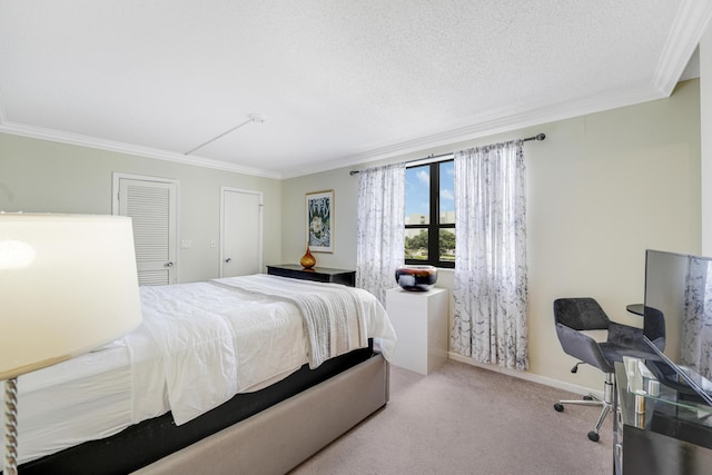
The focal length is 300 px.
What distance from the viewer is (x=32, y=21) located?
1.68 metres

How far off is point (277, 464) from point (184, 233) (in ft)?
12.0

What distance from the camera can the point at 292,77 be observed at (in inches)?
90.0

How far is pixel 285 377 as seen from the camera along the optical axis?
1.81 m

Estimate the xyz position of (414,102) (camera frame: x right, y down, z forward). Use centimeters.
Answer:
(53, -123, 274)

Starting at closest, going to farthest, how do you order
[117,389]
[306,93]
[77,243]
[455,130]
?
[77,243], [117,389], [306,93], [455,130]

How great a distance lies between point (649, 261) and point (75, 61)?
152 inches

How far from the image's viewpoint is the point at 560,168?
9.28ft

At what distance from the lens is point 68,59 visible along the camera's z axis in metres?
2.05

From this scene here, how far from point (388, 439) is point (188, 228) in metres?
3.91

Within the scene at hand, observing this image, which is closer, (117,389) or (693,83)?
(117,389)

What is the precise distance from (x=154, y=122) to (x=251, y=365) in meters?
2.90

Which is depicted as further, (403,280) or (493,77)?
(403,280)

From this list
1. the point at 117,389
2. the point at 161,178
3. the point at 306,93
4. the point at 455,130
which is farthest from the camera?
the point at 161,178

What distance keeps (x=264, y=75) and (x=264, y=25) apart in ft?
1.78

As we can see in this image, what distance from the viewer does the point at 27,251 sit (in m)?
0.53

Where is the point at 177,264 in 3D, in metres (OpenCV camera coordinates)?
(-2.56, 0.38, 4.31)

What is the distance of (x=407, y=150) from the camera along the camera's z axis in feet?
12.8

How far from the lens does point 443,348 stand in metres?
3.40

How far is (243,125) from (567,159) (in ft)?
10.7

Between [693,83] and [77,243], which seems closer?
[77,243]

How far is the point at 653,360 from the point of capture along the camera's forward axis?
167 cm

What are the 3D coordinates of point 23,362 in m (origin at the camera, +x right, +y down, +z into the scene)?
(-0.56, 0.21, 0.51)
